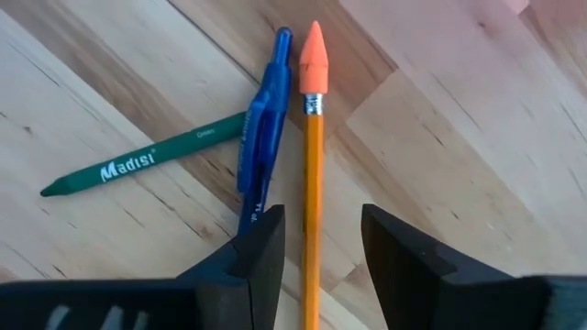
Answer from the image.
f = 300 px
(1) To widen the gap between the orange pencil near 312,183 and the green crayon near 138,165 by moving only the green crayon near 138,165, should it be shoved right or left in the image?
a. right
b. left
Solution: b. left
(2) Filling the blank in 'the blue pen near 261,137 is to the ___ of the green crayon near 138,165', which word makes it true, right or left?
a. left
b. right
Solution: b. right
